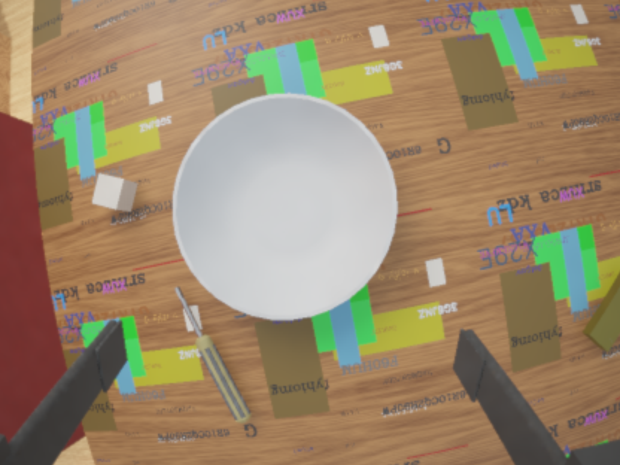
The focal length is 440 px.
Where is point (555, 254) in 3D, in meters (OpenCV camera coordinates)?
(0.203, 0.017, 0.327)

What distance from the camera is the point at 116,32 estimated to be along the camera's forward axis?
37.3 cm

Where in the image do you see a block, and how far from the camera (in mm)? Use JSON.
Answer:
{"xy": [616, 309], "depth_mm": 306}

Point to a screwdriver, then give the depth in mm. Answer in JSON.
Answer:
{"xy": [218, 368], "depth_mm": 336}

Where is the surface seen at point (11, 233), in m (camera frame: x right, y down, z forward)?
(-0.510, -0.001, 0.635)

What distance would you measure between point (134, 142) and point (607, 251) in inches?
16.75

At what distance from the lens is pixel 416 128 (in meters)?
0.342

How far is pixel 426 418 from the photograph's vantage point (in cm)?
33.3

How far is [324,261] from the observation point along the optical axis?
0.338 m

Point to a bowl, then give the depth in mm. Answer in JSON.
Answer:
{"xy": [285, 206], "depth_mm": 346}

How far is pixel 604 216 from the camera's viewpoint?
1.060 feet

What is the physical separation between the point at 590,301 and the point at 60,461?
1333 millimetres

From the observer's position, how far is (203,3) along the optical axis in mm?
364

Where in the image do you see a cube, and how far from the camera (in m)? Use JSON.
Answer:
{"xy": [115, 193], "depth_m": 0.339}

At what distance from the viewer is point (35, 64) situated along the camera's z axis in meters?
0.382

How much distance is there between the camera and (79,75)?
37.5cm
